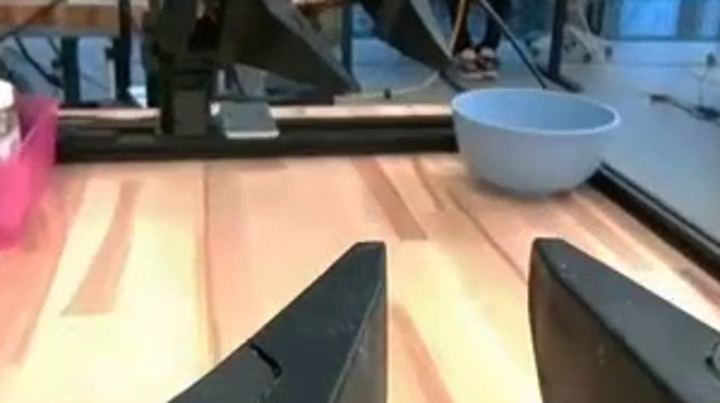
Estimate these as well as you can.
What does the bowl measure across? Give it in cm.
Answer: 12.6 centimeters.
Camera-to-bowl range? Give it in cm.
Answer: 64.2 centimeters.
